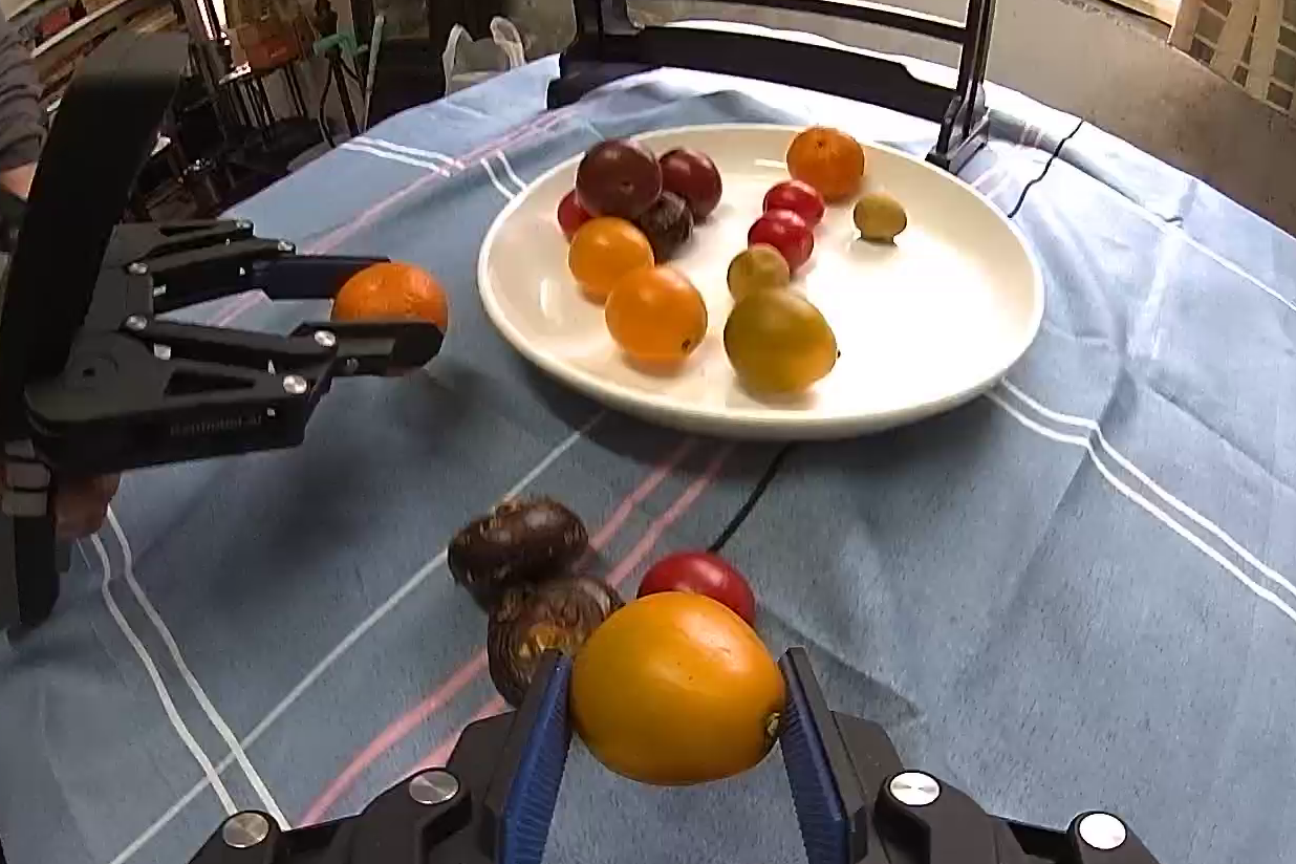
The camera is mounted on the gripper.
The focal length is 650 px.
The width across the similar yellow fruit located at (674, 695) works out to 0.037 m.
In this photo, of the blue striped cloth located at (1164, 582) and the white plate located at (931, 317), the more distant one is the white plate.
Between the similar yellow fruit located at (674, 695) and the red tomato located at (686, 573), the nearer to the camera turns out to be the similar yellow fruit.
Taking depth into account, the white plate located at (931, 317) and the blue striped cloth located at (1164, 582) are 0.152 m apart.
